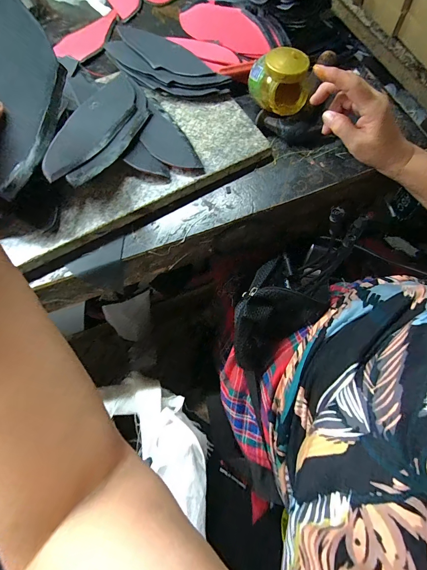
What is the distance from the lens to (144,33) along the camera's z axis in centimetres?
42.7

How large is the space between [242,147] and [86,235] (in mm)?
227

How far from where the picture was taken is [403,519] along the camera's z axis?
0.18m

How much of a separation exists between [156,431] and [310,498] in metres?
0.28

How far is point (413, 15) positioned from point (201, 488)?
1.18 metres

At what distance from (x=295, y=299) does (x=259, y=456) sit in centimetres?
22.4

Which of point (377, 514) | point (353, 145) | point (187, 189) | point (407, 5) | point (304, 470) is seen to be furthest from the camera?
point (407, 5)

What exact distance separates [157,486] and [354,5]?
1.37 meters

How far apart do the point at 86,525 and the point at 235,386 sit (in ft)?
0.87

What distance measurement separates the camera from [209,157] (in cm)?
35.3

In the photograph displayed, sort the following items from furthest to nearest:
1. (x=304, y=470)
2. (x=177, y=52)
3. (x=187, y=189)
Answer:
(x=177, y=52) > (x=187, y=189) > (x=304, y=470)

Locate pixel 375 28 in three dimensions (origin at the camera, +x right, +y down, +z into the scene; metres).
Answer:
(0.565, -0.896, 0.774)

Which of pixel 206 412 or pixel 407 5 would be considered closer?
pixel 206 412

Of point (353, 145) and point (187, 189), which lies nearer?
point (353, 145)

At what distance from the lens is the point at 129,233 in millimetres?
364

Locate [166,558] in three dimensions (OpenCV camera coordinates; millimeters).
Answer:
(-21, 134, 178)

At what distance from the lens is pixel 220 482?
505 mm

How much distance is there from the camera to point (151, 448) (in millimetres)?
453

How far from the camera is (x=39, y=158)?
24.7cm

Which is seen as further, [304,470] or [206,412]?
[206,412]

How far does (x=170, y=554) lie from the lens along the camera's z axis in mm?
179

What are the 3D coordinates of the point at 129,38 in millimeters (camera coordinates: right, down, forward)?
(-141, -422, 422)

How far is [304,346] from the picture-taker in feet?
1.15
